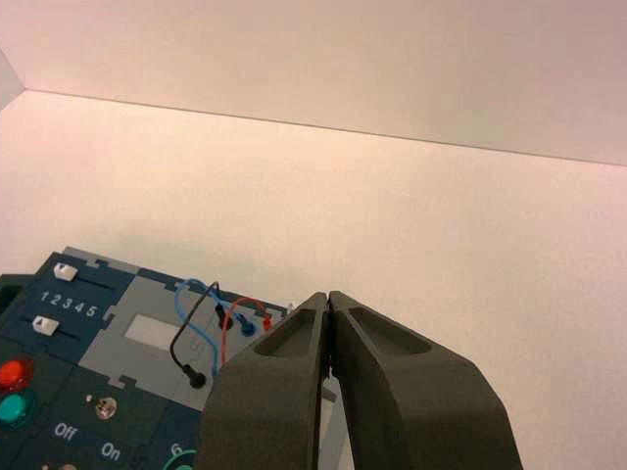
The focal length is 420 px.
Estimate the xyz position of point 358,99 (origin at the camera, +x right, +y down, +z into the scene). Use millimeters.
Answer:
(66, -200, 615)

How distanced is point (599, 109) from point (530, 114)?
0.08 meters

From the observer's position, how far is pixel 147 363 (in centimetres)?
36.4

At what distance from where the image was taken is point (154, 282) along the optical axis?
0.41 m

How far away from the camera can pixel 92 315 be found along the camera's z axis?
396mm

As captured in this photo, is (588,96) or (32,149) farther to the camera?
(32,149)

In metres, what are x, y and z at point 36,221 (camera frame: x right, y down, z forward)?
(-0.401, -0.019, 0.592)

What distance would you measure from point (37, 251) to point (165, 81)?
0.34 m

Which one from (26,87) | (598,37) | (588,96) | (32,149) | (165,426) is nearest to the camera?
(165,426)

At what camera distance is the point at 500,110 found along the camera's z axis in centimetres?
56.5

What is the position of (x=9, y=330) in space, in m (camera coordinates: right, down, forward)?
(-0.292, 0.092, 0.391)

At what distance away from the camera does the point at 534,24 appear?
478mm

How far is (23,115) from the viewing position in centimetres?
75.8

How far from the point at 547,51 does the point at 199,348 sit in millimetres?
511

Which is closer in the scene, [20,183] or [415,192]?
[415,192]

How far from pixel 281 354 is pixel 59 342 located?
0.38 metres

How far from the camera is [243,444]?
0.07 meters

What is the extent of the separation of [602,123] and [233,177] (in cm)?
50.1

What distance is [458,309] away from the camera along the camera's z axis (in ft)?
1.52

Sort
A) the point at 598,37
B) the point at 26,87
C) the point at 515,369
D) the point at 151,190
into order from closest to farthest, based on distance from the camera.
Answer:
the point at 515,369, the point at 598,37, the point at 151,190, the point at 26,87

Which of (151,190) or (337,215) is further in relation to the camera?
(151,190)

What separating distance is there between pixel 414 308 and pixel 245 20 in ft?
1.47

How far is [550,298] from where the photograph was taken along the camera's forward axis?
46.5 cm
